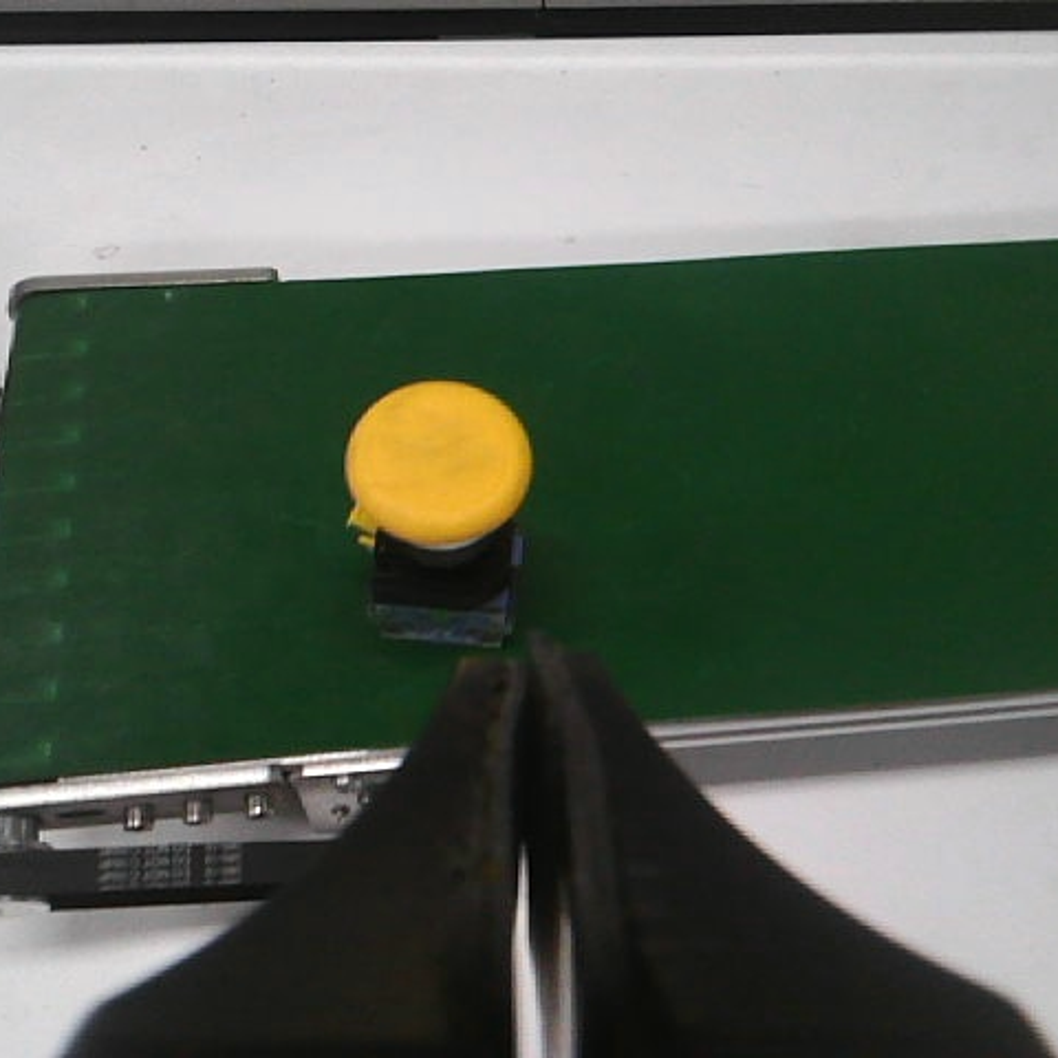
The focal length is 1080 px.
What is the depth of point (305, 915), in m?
0.069
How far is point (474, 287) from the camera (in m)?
0.336
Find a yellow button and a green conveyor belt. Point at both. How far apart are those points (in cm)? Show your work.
Yellow button: pixel (437, 452), depth ≈ 23.0 cm
Green conveyor belt: pixel (878, 474), depth ≈ 31.1 cm
Gap in the image plane ≈ 12.1 cm
Depth gap = 31.1 - 23.0 = 8.1 cm
Total distance = sqrt(gap in the image plane^2 + depth gap^2) = sqrt(12.1^2 + 8.1^2) = 14.6 cm
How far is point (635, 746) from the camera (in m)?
0.094
